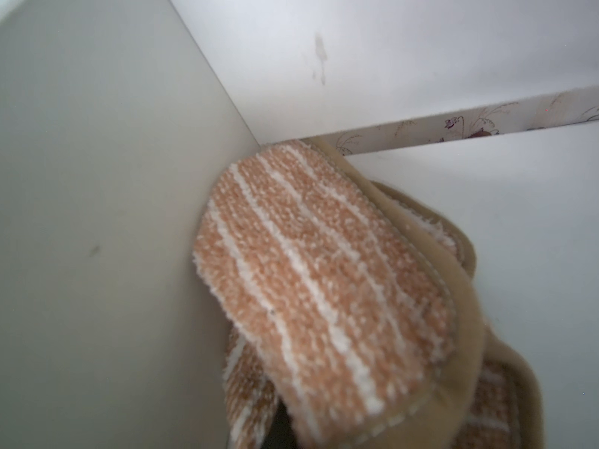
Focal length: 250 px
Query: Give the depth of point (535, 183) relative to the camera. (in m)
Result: around 0.093 meters
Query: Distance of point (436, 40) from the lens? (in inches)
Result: around 3.0 inches
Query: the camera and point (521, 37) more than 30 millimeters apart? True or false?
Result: true
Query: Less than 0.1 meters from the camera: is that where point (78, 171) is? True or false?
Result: true
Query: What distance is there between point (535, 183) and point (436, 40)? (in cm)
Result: around 6.4 centimeters
